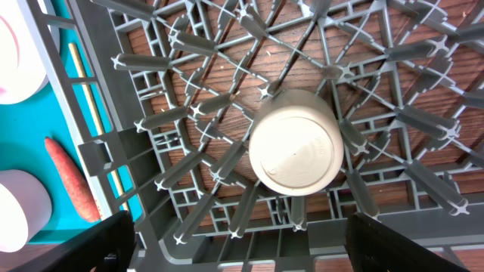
1. Pushing it away from the image centre, which direction does the carrot go: right or left?
1) left
2) right
1
2. Turn this photo upside down. Is the carrot then to the right or left of the gripper?
1) left
2) right
2
